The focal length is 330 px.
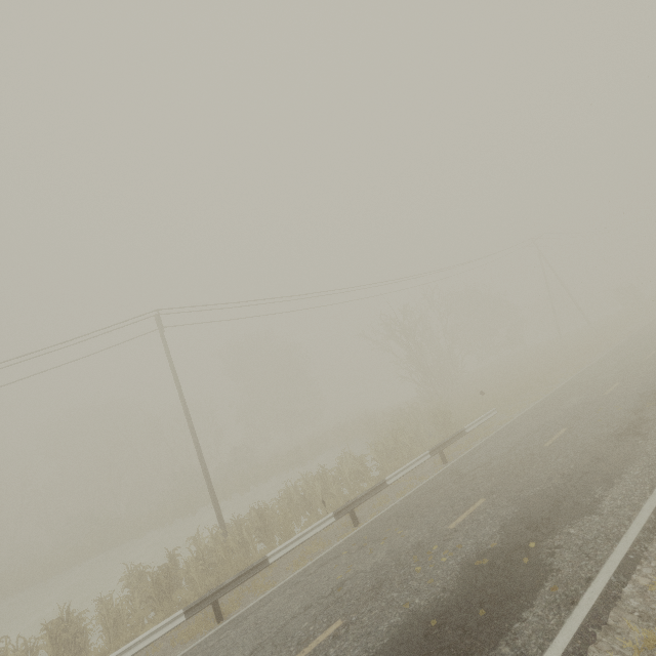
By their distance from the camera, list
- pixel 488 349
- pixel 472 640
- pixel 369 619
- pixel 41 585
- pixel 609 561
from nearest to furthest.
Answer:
pixel 472 640 → pixel 609 561 → pixel 369 619 → pixel 41 585 → pixel 488 349

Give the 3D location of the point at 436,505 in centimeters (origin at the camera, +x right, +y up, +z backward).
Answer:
(340, -559, -1031)

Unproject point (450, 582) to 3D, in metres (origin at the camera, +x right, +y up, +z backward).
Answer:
(2.51, -5.23, -6.73)

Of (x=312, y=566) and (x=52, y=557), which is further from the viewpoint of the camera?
(x=52, y=557)

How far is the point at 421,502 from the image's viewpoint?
36.2ft

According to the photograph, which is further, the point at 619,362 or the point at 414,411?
the point at 414,411

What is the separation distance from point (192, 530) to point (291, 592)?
745 inches

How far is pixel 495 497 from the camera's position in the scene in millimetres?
9273

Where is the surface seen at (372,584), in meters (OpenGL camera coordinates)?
(1.05, -6.03, -7.70)

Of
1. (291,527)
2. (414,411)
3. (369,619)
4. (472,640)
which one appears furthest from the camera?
(414,411)

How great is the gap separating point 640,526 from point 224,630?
388 inches

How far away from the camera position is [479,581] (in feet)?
21.2

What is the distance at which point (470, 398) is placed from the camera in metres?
24.9

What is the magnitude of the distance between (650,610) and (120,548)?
114 ft

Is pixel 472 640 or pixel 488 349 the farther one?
pixel 488 349

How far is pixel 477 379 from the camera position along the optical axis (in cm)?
3297

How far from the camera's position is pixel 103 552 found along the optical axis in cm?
2845

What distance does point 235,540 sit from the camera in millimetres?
13359
